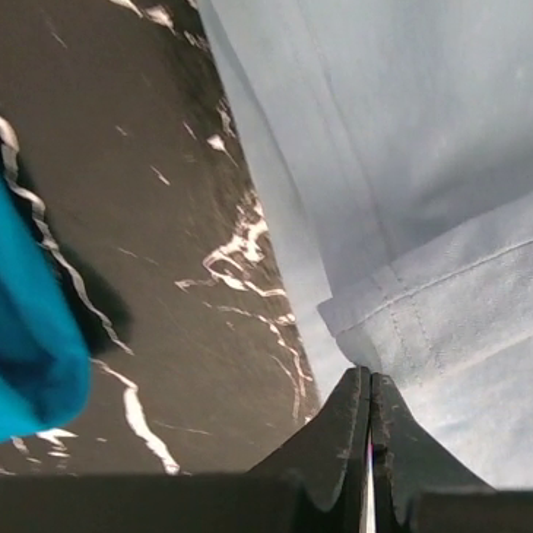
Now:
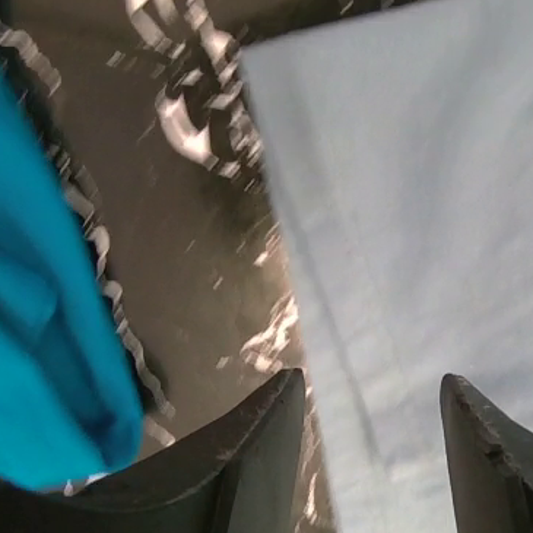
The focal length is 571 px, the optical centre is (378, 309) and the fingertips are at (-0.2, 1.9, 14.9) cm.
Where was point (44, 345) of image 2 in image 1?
out of view
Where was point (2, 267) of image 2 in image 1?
out of view
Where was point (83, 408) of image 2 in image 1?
[9, 348]
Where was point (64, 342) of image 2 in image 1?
out of view
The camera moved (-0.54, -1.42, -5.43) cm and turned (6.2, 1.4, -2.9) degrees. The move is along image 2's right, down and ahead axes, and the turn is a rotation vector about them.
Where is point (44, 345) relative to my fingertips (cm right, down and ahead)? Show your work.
In image 1: out of view, so can't triangulate
Depth by eye: about 23.3 cm
Right of the camera: about -13.8 cm
Down from the camera: about 1.5 cm
From the fingertips = (right, down, depth) - fingertips = (-13.8, 1.5, 23.3) - (-0.2, 1.9, 14.9) = (-13.6, -0.4, 8.4) cm
Between the fingers? no
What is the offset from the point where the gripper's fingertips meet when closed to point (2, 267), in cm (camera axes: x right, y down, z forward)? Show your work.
In image 1: out of view, so can't triangulate
Depth by eye: about 21.7 cm
Right of the camera: about -14.5 cm
Down from the camera: about -1.6 cm
From the fingertips = (right, down, depth) - fingertips = (-14.5, -1.6, 21.7) - (-0.2, 1.9, 14.9) = (-14.3, -3.5, 6.8) cm
Between the fingers? no
